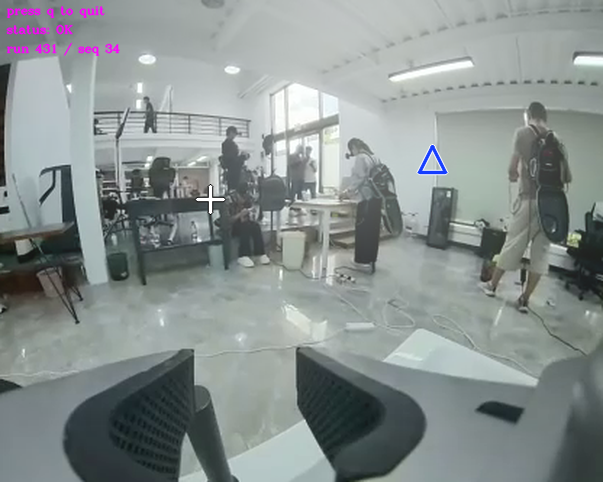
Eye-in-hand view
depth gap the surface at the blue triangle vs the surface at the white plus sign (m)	2.08
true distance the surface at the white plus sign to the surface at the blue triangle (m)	4.41
